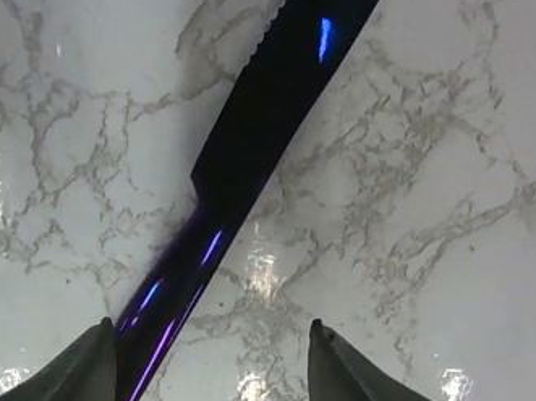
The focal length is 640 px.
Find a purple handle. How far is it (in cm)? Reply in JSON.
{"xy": [154, 314], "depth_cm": 18.4}
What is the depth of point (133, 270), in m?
0.18
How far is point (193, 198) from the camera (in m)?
0.17
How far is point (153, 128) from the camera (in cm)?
15.9
